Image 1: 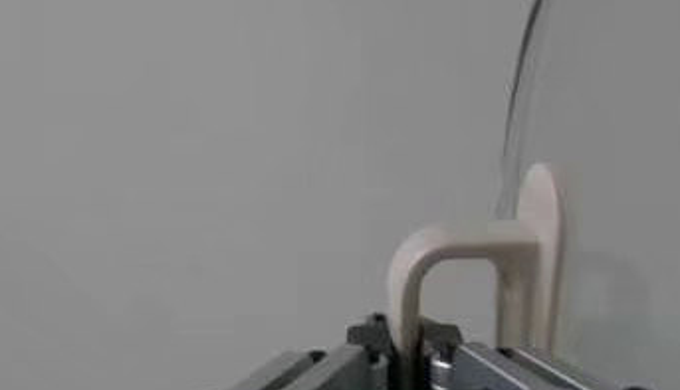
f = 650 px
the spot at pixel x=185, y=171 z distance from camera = 65.6 cm
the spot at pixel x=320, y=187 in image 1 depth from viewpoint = 63.5 cm
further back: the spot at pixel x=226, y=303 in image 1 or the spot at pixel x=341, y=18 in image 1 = The spot at pixel x=226, y=303 in image 1
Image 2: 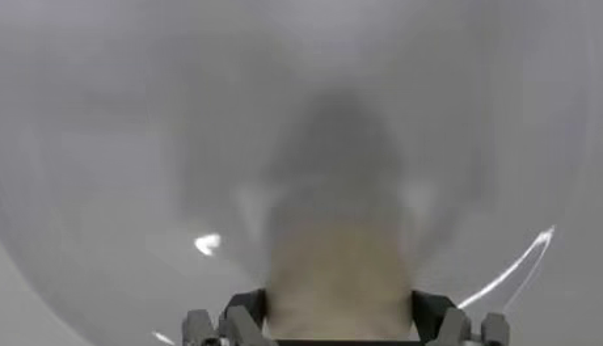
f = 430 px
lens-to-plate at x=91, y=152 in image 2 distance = 22.8 cm
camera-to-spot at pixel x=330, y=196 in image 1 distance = 63.7 cm
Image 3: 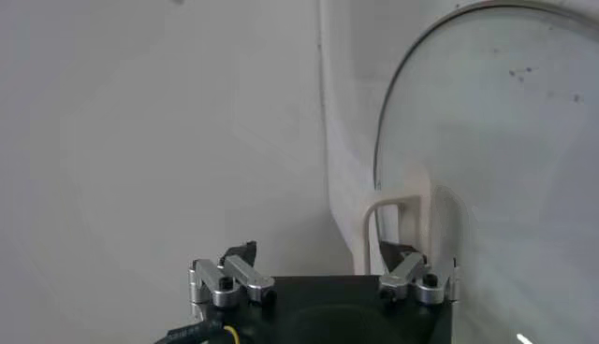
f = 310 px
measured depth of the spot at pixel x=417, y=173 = 25.1 cm
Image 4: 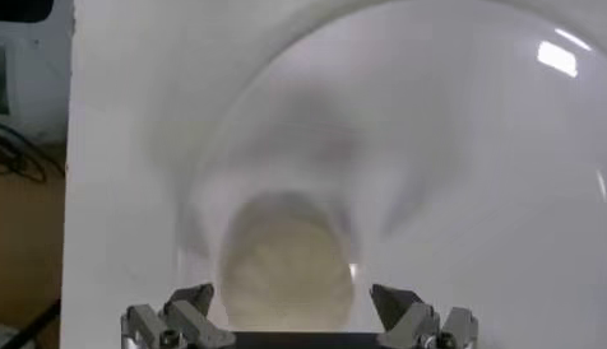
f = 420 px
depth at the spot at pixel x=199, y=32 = 26.9 cm
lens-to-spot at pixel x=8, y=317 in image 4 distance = 93.0 cm
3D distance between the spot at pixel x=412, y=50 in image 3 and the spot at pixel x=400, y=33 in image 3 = 3.0 cm
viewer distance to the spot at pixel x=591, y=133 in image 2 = 25.5 cm
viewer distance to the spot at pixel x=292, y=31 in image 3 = 55.7 cm
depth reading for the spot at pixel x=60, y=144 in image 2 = 22.4 cm
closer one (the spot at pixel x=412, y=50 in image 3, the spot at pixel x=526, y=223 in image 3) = The spot at pixel x=526, y=223 in image 3
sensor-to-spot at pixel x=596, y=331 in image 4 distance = 28.9 cm
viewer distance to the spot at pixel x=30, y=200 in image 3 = 58.8 cm
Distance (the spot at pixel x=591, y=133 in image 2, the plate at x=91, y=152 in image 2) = 28.8 cm
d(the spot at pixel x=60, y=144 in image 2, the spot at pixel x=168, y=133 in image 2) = 5.3 cm
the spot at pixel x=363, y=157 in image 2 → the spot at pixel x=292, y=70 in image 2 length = 6.2 cm
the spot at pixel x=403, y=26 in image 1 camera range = 58.1 cm
